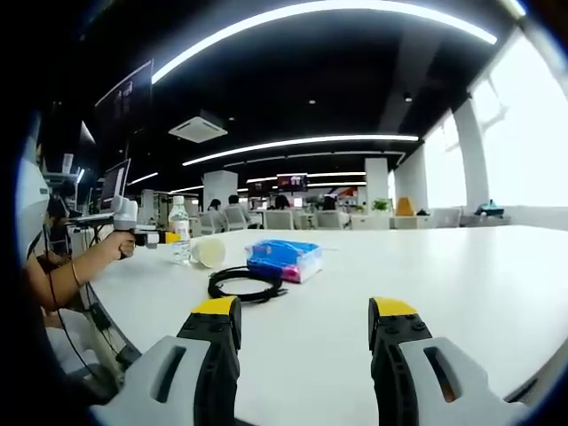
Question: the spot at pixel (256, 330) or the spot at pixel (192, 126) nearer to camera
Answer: spot at pixel (256, 330)

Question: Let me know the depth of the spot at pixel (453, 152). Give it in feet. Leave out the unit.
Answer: 6.8

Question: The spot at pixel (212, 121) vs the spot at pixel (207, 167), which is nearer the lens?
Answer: spot at pixel (212, 121)

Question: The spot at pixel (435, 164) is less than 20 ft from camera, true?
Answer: Yes

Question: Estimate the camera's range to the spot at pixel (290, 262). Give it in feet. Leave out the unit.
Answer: 1.2

